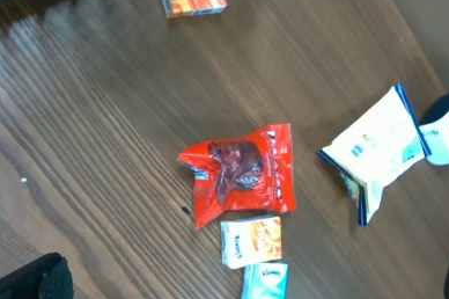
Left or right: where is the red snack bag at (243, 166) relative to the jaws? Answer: Left.
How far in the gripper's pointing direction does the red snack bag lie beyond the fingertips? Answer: 0.30 m.
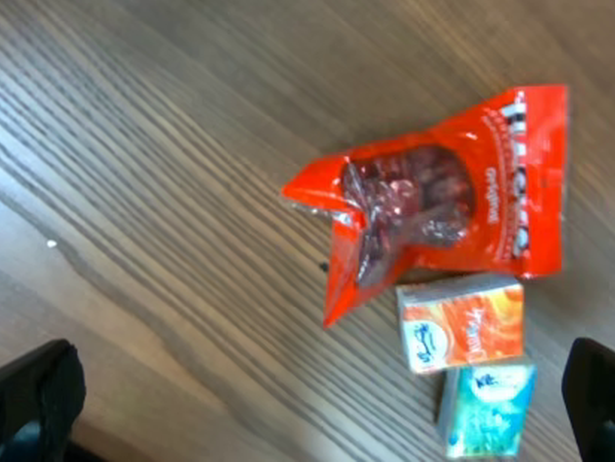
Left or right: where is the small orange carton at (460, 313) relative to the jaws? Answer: Right.
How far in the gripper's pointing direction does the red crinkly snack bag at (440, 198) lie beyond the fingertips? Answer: 0.15 m.
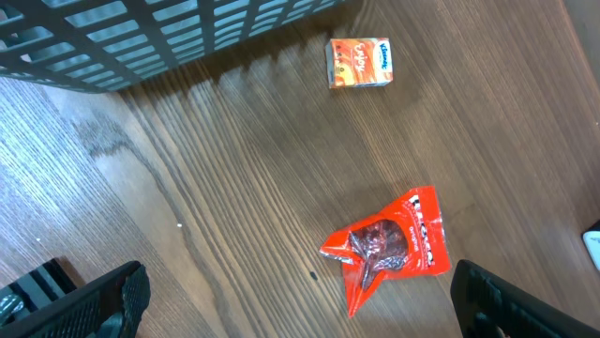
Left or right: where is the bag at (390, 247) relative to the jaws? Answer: Right.
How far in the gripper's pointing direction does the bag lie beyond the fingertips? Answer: 0.20 m.
